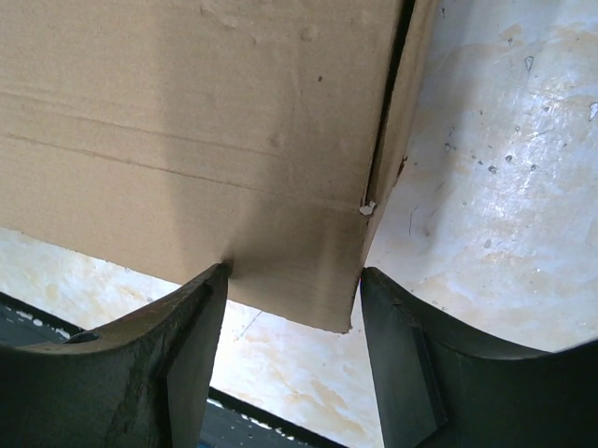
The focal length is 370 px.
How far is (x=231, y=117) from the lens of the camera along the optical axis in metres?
0.117

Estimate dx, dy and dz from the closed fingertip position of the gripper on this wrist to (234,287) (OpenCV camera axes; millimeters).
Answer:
(-23, 5, 2)

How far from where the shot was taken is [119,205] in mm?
151

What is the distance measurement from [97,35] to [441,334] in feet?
0.456

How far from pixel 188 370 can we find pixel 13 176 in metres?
0.134

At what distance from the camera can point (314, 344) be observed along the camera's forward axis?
0.233 metres

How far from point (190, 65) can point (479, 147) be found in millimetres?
120

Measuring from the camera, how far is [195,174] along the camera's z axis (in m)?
0.131

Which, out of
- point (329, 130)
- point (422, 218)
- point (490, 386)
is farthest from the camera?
point (422, 218)

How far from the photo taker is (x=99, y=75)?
127 millimetres

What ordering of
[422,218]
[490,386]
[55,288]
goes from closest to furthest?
1. [490,386]
2. [422,218]
3. [55,288]

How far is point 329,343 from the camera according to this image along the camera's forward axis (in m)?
0.229

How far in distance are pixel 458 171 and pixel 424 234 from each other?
3.5 centimetres

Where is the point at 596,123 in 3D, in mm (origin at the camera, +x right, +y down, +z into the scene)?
(113, -39, 138)

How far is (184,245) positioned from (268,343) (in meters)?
0.125

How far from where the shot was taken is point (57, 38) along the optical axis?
0.127 meters

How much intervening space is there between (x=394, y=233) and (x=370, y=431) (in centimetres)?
15.0

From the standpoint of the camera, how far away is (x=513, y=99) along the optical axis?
14.4cm

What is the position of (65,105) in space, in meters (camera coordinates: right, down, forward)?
(-0.088, -0.046, 0.137)

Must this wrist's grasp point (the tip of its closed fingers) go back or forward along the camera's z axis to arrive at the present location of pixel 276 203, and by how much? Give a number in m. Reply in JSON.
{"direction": "back", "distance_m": 0.024}

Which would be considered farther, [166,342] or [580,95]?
[580,95]

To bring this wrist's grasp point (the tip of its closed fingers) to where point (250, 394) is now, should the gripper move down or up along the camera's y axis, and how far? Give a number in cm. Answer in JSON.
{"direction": "down", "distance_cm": 10.7}

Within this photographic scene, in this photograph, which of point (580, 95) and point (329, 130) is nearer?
point (329, 130)

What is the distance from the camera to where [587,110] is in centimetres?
13.7

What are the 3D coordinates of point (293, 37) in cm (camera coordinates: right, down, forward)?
(-0.1, -5.3, 10.2)

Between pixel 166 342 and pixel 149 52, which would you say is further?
pixel 149 52

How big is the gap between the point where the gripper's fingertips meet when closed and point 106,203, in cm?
8.3
